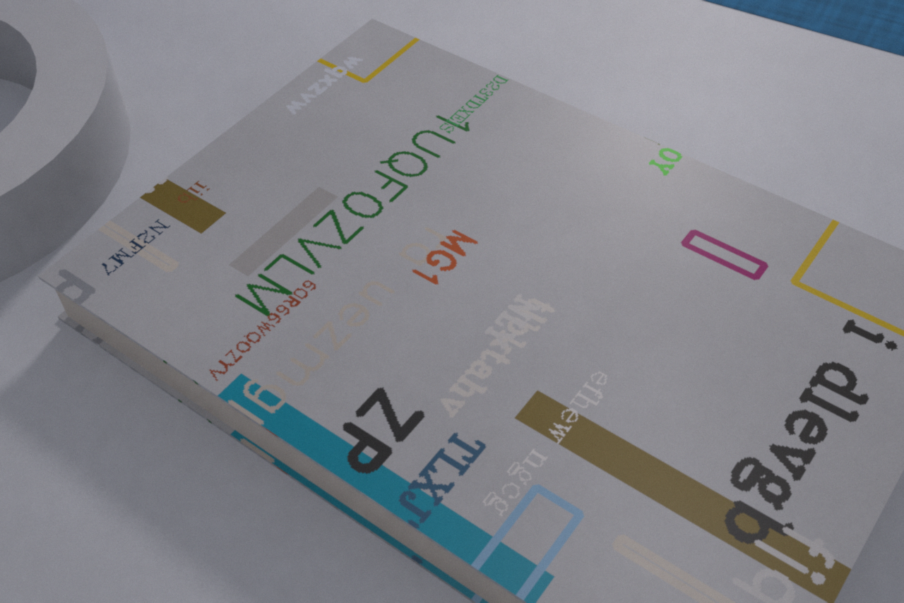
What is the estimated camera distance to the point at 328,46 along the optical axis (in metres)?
0.32

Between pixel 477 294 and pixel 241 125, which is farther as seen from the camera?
pixel 241 125

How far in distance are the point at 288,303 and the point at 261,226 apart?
0.085 feet

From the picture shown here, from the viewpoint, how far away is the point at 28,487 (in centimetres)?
22.3

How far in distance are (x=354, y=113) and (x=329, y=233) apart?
4.4cm

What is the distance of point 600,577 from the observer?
0.19 m

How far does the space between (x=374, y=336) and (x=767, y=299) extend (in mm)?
88

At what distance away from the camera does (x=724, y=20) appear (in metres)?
0.33

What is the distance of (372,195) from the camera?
0.841ft

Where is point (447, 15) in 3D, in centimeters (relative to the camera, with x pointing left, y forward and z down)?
(0.1, 33.1, -9.1)

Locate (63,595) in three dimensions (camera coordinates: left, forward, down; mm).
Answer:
(77, 207, 59)

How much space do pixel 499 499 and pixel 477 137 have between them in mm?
105

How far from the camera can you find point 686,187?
0.840 ft

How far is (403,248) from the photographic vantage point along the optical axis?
0.24 m

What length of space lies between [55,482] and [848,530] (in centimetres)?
16.2

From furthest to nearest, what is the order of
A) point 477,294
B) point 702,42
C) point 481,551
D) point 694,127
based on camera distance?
point 702,42 → point 694,127 → point 477,294 → point 481,551

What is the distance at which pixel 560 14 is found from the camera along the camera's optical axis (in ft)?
1.08

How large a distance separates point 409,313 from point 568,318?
0.116 feet

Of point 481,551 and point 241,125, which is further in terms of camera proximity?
point 241,125

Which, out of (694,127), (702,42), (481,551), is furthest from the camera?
(702,42)

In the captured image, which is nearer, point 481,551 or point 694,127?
point 481,551

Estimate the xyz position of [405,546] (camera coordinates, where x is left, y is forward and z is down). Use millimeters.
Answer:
(10, 212, 50)

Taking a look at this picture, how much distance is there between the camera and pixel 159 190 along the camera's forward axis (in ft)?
0.85
